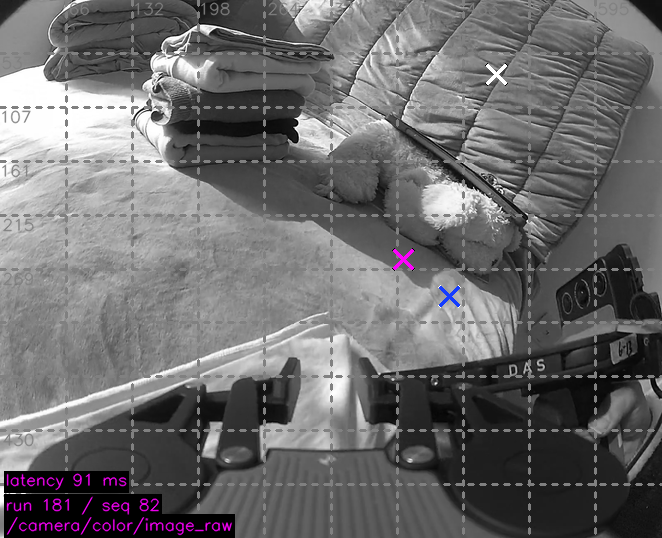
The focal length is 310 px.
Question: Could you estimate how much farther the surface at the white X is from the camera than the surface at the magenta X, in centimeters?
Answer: approx. 8.0 centimetres

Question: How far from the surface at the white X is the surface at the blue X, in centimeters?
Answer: approx. 47.5 centimetres

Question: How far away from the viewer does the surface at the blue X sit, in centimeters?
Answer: approx. 31.6 centimetres

